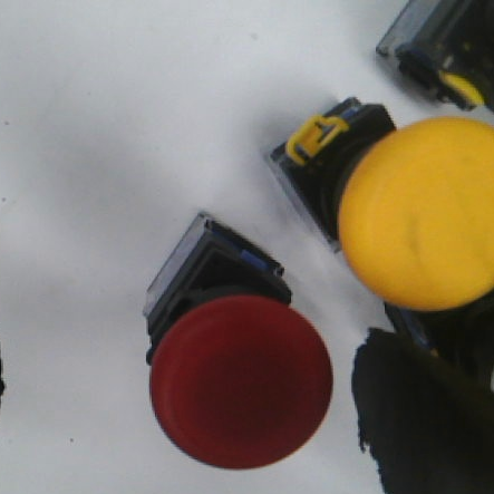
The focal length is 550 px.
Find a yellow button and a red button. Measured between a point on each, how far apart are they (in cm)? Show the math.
Yellow button: pixel (438, 211), depth ≈ 10.7 cm
Red button: pixel (242, 378), depth ≈ 11.2 cm
Offset in the image plane ≈ 5.1 cm
Depth offset = 11.2 − 10.7 = 0.5 cm
Total distance = √(offset in the image plane² + depth offset²) = √(5.1² + 0.5²) = 5.1 cm
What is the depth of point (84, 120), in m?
0.17
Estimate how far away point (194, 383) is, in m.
0.11
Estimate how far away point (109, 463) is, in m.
0.20
